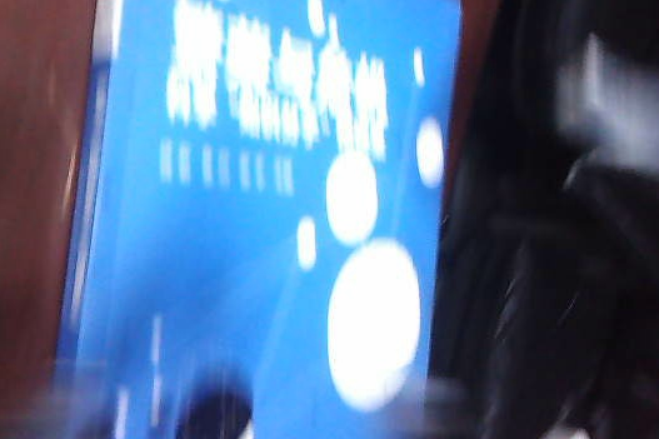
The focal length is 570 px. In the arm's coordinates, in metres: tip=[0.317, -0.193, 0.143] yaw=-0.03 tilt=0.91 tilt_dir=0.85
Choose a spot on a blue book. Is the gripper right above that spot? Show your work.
Blue book: pixel (249, 287)
Going straight down, the gripper lands at: (43, 319)
Gap right in the image ≈ 0.063 m
Gap up in the image ≈ 0.009 m
Image right, in the arm's axes = (cos(yaw), sin(yaw)) = (cos(-0.03), sin(-0.03)) = (1.000, -0.030)
Image up, in the arm's axes = (-sin(yaw), cos(yaw)) = (0.030, 1.000)
Move = gap right × image right + gap up × image up = 0.063 × (1.000, -0.030) + 0.009 × (0.030, 1.000) = (0.063, 0.007) m
New position = tip + move = (0.317, -0.193) + (0.063, 0.007) = (0.380, -0.186) m
Length of the move = √(0.063² + 0.007²) = 0.063 m
Lined up (within 0.02 m)? 0.063 ≥ 0.02, so no
